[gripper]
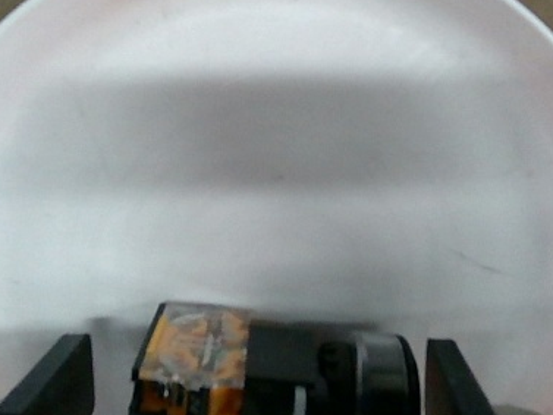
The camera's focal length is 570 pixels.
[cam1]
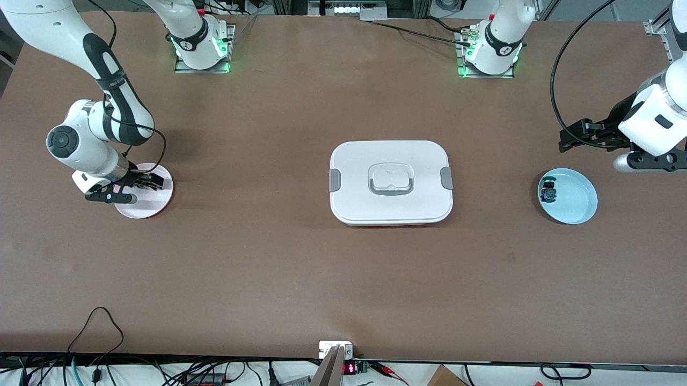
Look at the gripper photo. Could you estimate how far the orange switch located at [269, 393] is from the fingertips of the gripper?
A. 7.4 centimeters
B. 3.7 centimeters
B
